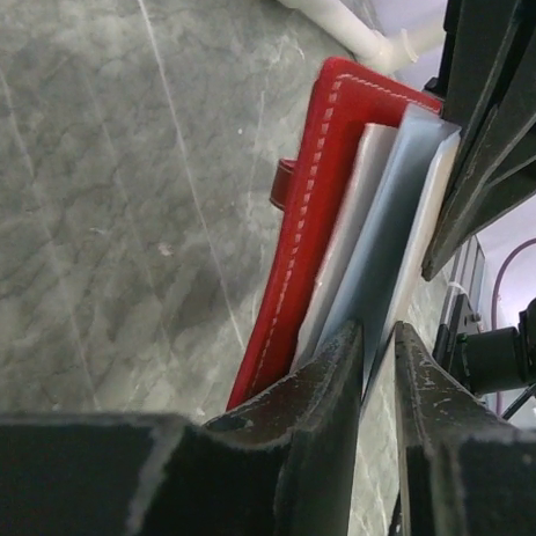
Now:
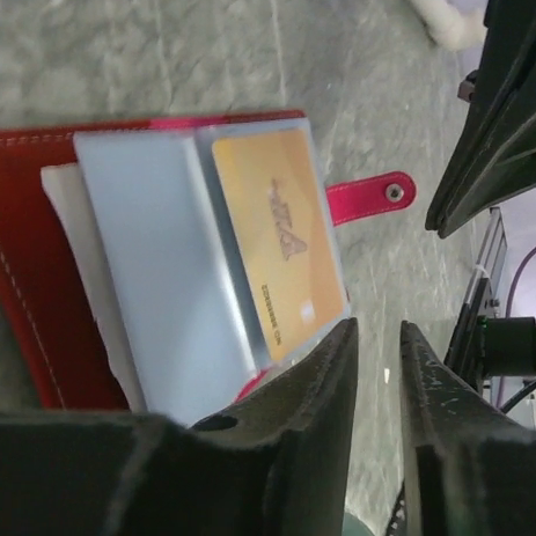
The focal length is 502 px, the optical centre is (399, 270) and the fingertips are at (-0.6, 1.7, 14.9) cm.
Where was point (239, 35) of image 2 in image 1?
[117, 96]
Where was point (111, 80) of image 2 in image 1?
out of view
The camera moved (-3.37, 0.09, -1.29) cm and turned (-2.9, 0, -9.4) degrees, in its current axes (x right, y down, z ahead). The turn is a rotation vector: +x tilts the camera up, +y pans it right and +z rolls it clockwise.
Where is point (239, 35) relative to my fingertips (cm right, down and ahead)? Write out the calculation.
Same point in image 1: (117, 96)
Lens distortion: small
Corrected for the turn = (117, 96) rotated by (2.9, 0, 9.4) degrees = (146, 22)
Disparity in x = 146 − 239 = -93 px
Pixels from centre = 146 − 399 = -253 px
Depth = (focal length × move right − pixels from centre × move ahead) ÷ disparity = (502 × (-3.37) − (-253) × (-1.29)) ÷ (-93) = (-1691.74 − 326.37) ÷ (-93) = -2018.11 ÷ (-93) = 21.7 cm
Right of the camera ≈ -7.0 cm
Down from the camera ≈ -10.3 cm
From the fingertips = (right, down, depth) − fingertips = (-7.0, -10.3, 21.7) − (-0.6, 1.7, 14.9) = (-6.4, -12.0, 6.8) cm
If I closed now, would that point be between the fingertips? no
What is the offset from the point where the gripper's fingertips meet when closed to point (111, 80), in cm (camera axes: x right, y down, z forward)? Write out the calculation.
Same point in image 1: out of view, so can't triangulate
Depth by eye ≈ 15.3 cm
Right of the camera ≈ -8.9 cm
Down from the camera ≈ -5.9 cm
From the fingertips = (right, down, depth) − fingertips = (-8.9, -5.9, 15.3) − (-0.6, 1.7, 14.9) = (-8.3, -7.6, 0.4) cm
If I closed now, would that point be between the fingertips? no
